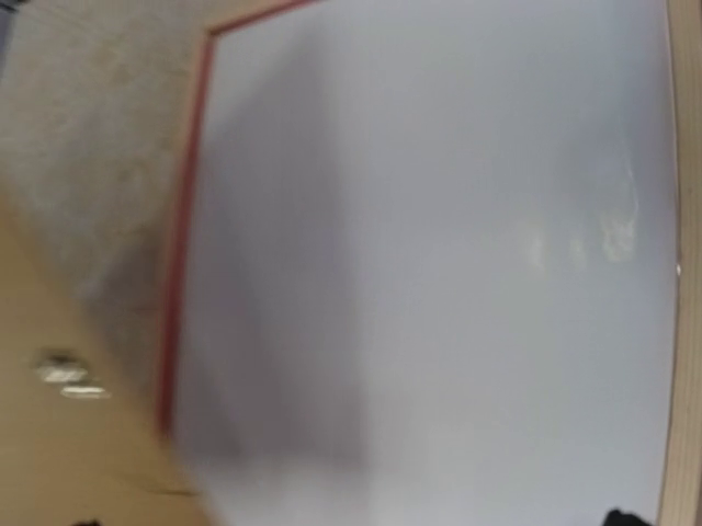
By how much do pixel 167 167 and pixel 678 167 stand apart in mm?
347

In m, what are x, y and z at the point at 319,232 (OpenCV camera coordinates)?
(-0.015, -0.018, 0.326)

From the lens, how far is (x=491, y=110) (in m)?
0.272

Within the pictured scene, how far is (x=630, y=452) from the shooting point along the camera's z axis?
0.707 ft

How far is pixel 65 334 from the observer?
18.8 centimetres

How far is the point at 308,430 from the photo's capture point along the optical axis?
313 millimetres

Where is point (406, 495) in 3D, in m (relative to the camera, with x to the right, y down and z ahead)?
(0.031, 0.118, 0.271)

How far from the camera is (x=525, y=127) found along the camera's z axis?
0.261m

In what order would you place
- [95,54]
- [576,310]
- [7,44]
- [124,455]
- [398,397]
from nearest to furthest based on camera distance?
1. [124,455]
2. [576,310]
3. [398,397]
4. [95,54]
5. [7,44]

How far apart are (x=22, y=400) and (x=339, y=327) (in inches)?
6.69

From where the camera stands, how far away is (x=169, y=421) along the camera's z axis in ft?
1.249

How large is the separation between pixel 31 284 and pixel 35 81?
0.535 meters

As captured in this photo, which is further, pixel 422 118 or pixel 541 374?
pixel 422 118

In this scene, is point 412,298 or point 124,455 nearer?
point 124,455

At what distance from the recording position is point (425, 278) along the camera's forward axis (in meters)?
0.283

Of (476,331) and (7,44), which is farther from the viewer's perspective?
(7,44)

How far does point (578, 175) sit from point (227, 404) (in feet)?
0.818

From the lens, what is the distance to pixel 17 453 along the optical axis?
187mm

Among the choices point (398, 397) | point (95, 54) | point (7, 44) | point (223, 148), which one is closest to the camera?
point (398, 397)

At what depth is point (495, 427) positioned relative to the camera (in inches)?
9.88

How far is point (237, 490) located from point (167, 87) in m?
0.314

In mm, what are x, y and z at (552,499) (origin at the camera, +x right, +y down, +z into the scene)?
(92, 105, 231)

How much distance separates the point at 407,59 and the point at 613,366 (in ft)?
0.643
